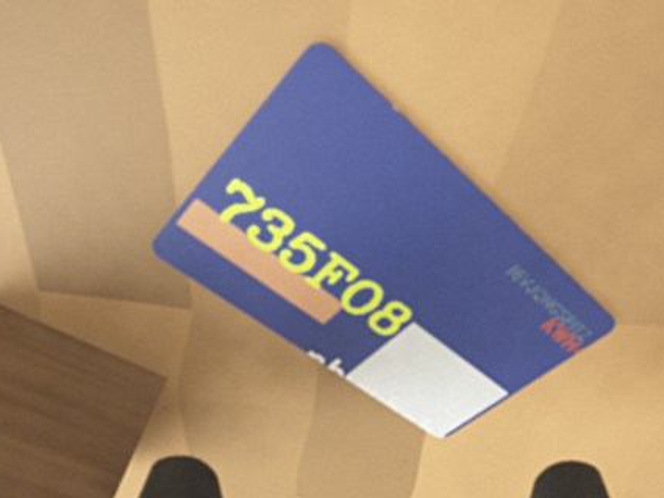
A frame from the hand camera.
If the gripper moves 50 mm in the direction it points, is it still short of the surface at (378, 366), or not? True or false?
False
The gripper needs to line up with the cube; what side-to-side move does that take?
62 mm to the left
am I lined up on the card to within 20 mm
True or false?
False
find the forward offset of the card from the fingertips along the gripper's axis
25 mm
Along the gripper's pointing direction, how far is the fingertip plane from the surface at (350, 372)?
27 mm
